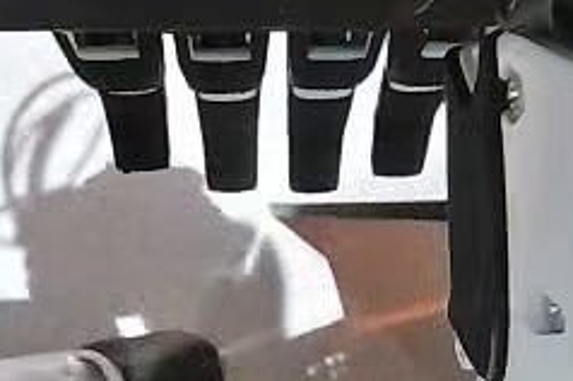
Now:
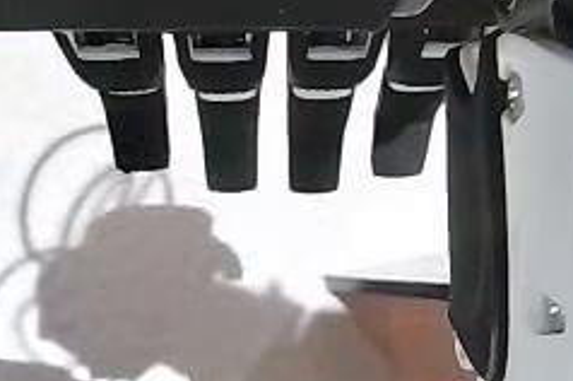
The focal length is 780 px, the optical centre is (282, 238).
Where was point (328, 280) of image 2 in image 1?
[274, 207]
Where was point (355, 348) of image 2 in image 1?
[306, 270]
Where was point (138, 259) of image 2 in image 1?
[84, 196]
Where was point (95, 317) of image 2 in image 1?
[46, 256]
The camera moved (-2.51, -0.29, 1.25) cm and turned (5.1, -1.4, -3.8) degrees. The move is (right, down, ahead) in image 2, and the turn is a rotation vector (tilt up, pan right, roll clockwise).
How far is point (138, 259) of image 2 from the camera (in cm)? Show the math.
Same point in image 1: (84, 196)
Lens distortion: small
Without the rotation = (84, 196) rotated by (-5.1, 1.4, 3.8) degrees = (105, 253)
Disparity in x = 105 - 138 = -33 px
Pixels from centre = 105 - 282 = -177 px
Depth = (focal length · move right - pixels from centre · move ahead) / disparity = (780 · (-2.51) - (-177) · 1.25) / (-33) = (-1957.8 - (-221.25)) / (-33) = -1736.55 / (-33) = 52.6 cm
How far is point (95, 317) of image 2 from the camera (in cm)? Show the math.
Same point in image 1: (46, 256)
Lens distortion: small
Without the rotation = (46, 256) rotated by (-5.1, 1.4, 3.8) degrees = (63, 310)
Disparity in x = 63 - 95 = -32 px
Pixels from centre = 63 - 282 = -219 px
Depth = (focal length · move right - pixels from centre · move ahead) / disparity = (780 · (-2.51) - (-219) · 1.25) / (-32) = (-1957.8 - (-273.75)) / (-32) = -1684.05 / (-32) = 52.6 cm
